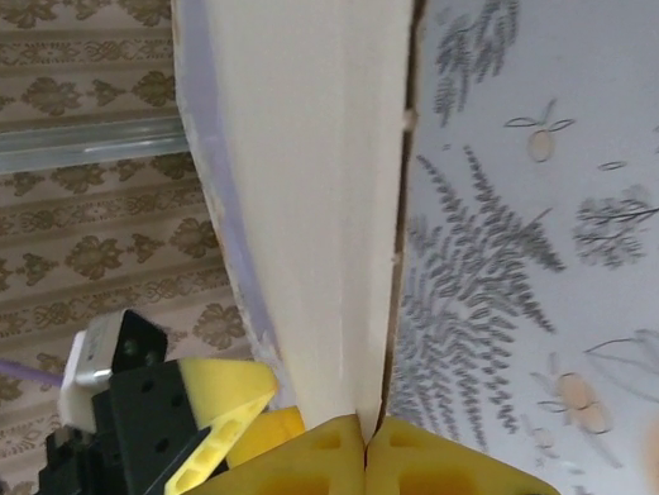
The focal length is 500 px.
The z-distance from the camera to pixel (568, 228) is 12.1 cm.
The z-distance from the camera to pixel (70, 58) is 64.7 cm.
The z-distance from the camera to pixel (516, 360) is 15.0 cm.
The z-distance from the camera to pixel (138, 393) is 20.7 cm.
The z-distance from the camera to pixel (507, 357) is 15.4 cm.
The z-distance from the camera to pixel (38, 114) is 70.5 cm.
